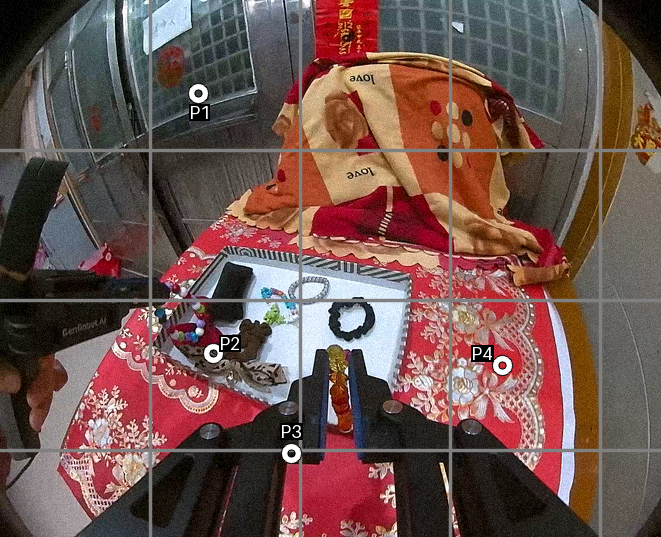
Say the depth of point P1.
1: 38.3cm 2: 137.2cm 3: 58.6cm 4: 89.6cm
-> 3
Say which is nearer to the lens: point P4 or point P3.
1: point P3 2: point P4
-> 1
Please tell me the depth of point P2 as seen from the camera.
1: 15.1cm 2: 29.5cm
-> 2
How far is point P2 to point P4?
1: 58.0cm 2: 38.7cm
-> 2
